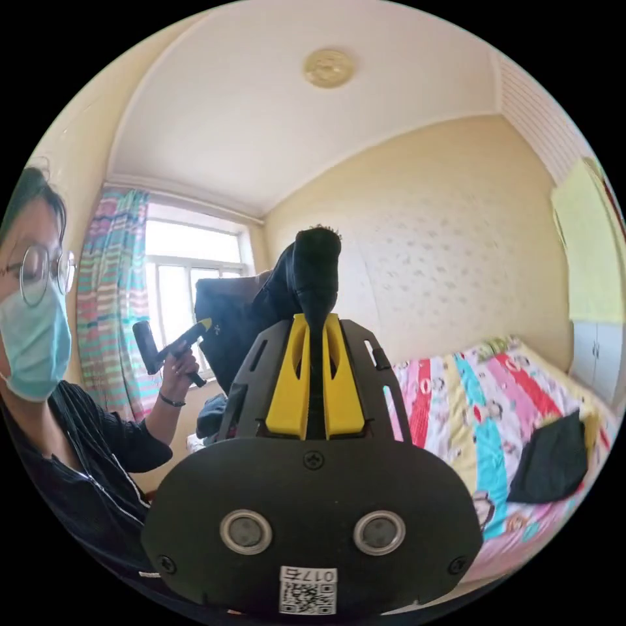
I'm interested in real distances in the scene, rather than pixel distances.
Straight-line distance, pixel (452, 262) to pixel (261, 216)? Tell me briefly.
About 3.15 m apart.

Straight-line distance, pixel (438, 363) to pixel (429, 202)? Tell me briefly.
About 1.81 m apart.

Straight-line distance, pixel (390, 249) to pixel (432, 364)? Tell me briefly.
About 1.38 m apart.

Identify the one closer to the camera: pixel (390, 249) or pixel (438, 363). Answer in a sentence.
I'd say pixel (438, 363).

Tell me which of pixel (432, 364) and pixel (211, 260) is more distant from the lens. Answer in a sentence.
Pixel (211, 260) lies farther out.

